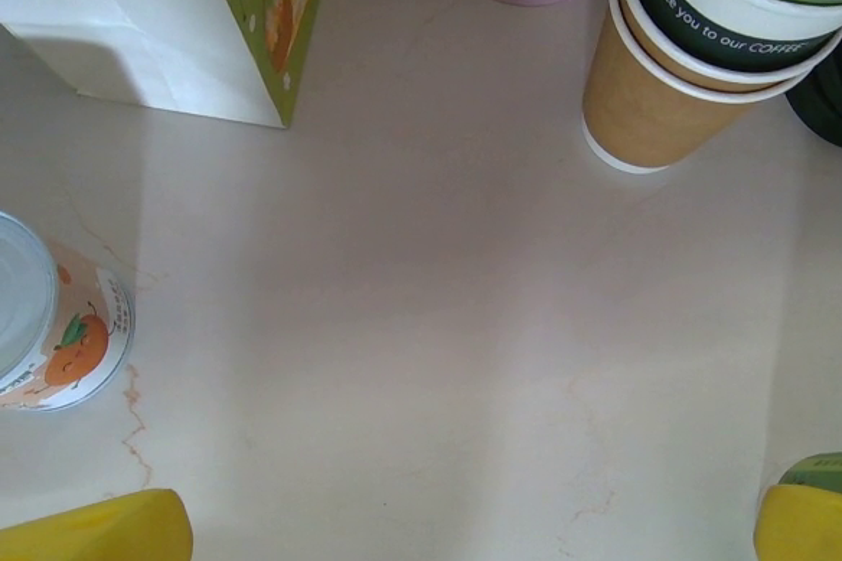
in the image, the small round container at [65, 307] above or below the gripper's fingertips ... above
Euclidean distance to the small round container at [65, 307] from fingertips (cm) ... 19.7
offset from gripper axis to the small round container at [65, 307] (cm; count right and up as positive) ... [-15.3, -2.1]
